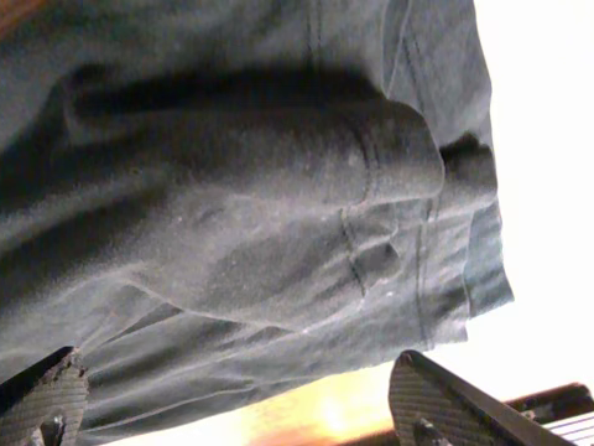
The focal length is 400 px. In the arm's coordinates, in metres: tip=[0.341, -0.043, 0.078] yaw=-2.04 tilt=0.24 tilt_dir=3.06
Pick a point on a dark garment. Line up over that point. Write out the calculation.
Dark garment: at (168, 197)
Spot straight below the gripper: (222, 220)
Offset right in the image ~ -0.017 m
Offset up in the image ~ 0.012 m
Image right, in the arm's axes = (cos(yaw), sin(yaw)) = (cos(-2.04), sin(-2.04)) = (-0.452, -0.892)
Image up, in the arm's axes = (-sin(yaw), cos(yaw)) = (0.892, -0.452)
Move = offset right * image right + offset up * image up = -0.017 * (-0.452, -0.892) + 0.012 * (0.892, -0.452) = (0.018, 0.010) m
Target = tip + move = (0.341, -0.043) + (0.018, 0.010) = (0.359, -0.033) m
Length of the move = sqrt(0.018**2 + 0.010**2) = 0.021 m
Lined up before moving (within 0.02 m)? 0.021 >= 0.02, so no
